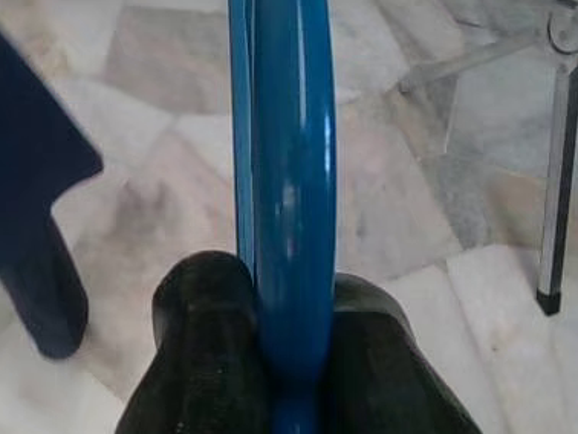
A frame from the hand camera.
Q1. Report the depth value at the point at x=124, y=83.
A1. about 1.04 meters

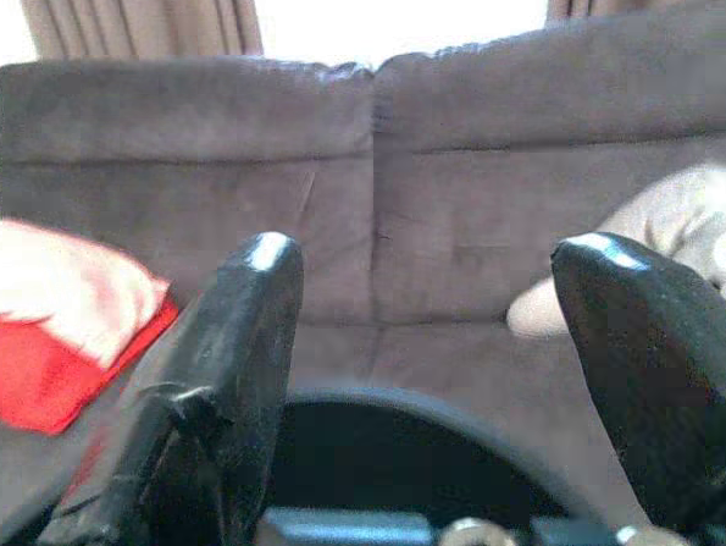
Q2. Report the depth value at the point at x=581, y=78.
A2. about 0.87 meters

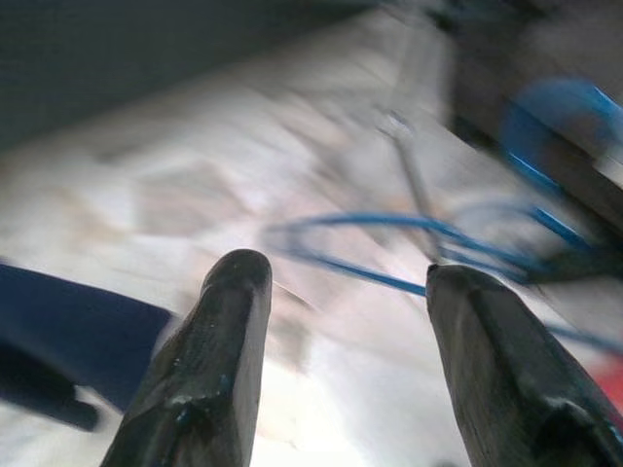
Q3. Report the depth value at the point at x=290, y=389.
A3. about 0.82 meters

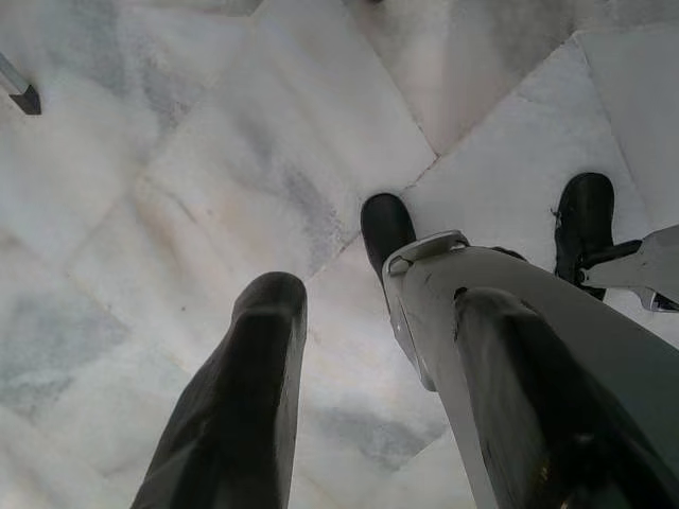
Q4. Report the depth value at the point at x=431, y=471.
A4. about 0.70 meters

